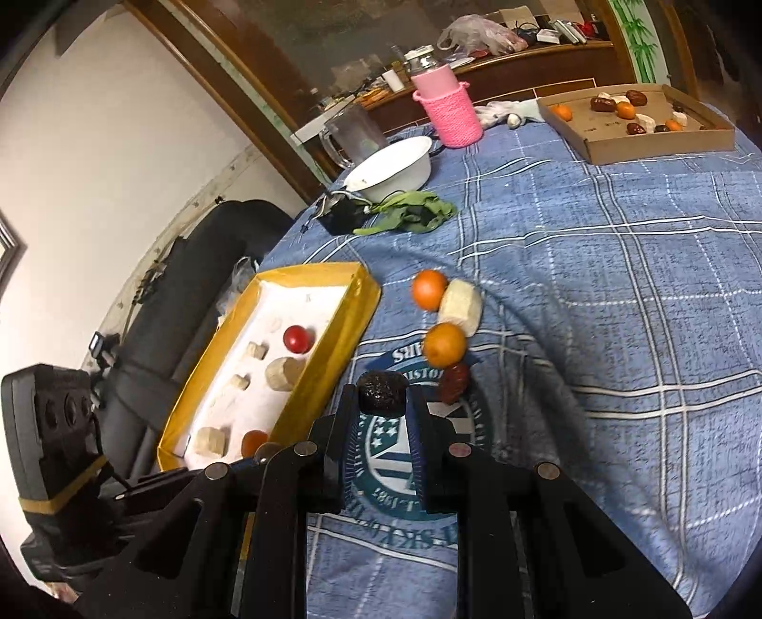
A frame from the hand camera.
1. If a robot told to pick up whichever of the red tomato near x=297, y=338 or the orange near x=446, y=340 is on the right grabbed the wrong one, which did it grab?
the red tomato
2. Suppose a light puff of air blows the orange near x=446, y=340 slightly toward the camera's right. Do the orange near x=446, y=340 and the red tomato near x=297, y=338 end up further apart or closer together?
further apart
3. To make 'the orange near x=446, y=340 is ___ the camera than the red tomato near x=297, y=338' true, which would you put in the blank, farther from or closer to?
closer to
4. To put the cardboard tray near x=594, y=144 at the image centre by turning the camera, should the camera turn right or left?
right
